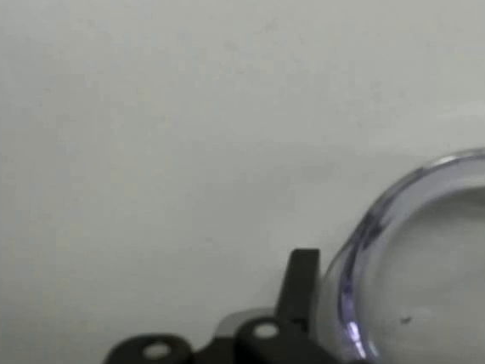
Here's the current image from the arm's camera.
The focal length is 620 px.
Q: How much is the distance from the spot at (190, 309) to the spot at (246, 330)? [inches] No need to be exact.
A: My estimate is 3 inches.
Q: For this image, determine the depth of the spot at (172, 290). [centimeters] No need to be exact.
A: 19 centimeters.
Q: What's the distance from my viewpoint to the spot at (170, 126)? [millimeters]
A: Somewhere near 179 millimeters.
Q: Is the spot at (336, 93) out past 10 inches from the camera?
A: nope
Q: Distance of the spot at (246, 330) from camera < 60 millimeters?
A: nope
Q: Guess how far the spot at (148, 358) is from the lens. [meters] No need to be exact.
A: Estimated at 0.11 meters.
